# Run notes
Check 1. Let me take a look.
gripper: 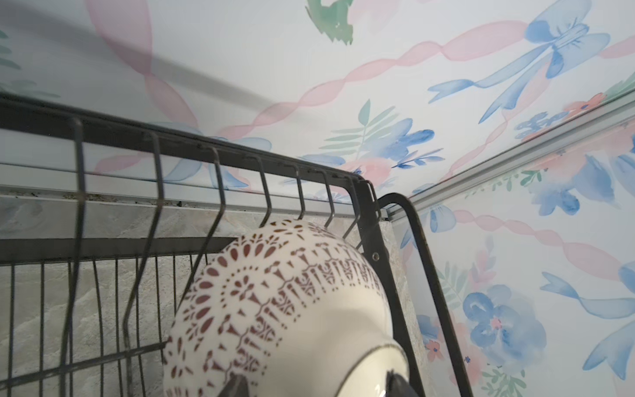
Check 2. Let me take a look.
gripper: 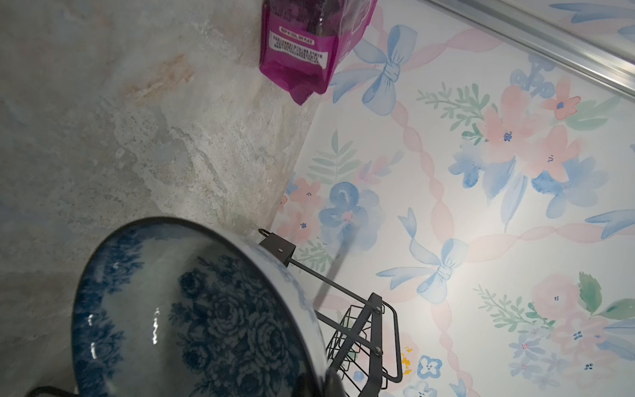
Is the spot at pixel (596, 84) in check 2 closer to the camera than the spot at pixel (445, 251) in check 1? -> Yes
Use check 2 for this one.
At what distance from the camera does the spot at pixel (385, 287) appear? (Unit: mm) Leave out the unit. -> 634
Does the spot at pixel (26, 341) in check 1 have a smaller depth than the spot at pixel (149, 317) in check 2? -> No
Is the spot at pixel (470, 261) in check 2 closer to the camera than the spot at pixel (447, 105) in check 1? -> No
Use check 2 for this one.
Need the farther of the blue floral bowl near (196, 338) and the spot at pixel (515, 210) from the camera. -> spot at pixel (515, 210)
